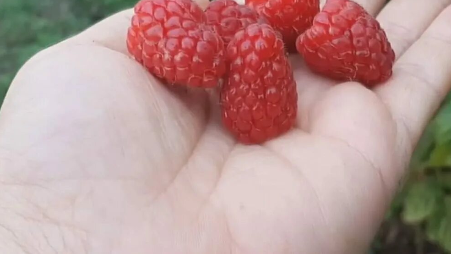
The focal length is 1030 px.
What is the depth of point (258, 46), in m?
0.260
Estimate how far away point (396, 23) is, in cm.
32.1
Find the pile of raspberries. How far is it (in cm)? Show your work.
Location: (258, 47)
Edge pixels: (129, 47), (393, 51)
Size in the image = √((393 - 129)² + (51 - 47)²) = 264 px
Real size ≈ 6.8 cm
Distance from the camera = focal length · real size / size in the image = 1030 · 6.8 / 264 = 26.5 cm
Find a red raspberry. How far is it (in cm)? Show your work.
Location: (258, 86)
Edge pixels: (258, 23), (259, 142)
Size in the image = √((259 - 258)² + (142 - 23)²) = 119 px
Real size ≈ 3.0 cm
Distance from the camera = focal length · real size / size in the image = 1030 · 3.0 / 119 = 26.0 cm
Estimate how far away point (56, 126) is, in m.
0.236
